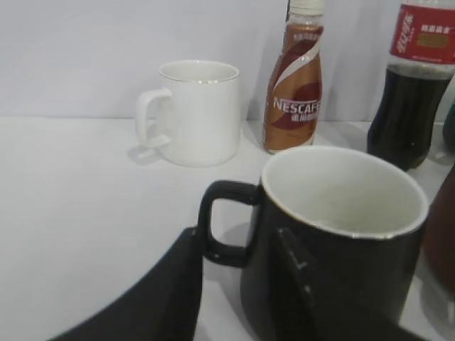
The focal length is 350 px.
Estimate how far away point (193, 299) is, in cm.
10.0
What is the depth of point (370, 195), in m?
0.198
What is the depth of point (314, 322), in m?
0.066
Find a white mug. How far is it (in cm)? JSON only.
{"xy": [195, 113], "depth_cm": 32.7}
